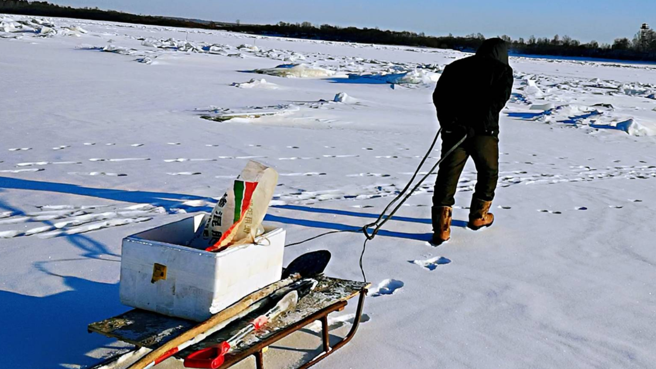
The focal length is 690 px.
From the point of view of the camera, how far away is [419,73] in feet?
64.7

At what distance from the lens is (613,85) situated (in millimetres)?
23969

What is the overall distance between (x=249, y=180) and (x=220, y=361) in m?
0.80

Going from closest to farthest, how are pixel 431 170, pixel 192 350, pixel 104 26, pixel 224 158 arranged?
1. pixel 192 350
2. pixel 431 170
3. pixel 224 158
4. pixel 104 26

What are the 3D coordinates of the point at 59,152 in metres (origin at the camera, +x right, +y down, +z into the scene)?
(-2.86, -0.34, 7.33)

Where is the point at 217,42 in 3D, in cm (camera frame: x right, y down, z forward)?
(-654, -840, 4056)

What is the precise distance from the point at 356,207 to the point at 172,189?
1.64 m

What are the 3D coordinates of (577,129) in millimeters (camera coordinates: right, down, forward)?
(4517, -991, 12422)

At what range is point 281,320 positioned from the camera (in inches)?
104

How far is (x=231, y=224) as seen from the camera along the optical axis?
9.16ft

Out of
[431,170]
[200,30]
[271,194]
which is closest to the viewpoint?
[271,194]

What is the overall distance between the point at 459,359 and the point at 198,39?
41.9 m

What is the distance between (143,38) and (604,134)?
2932 cm

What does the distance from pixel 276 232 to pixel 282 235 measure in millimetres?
41

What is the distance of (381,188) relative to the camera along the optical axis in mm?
6547

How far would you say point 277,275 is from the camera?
9.63 feet

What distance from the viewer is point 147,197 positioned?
5.63 metres

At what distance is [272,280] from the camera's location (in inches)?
114

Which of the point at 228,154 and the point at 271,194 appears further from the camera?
the point at 228,154

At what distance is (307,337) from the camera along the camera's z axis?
301 centimetres

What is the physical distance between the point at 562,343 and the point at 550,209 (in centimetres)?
297

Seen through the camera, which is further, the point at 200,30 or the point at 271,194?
the point at 200,30

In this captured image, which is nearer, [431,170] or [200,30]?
[431,170]
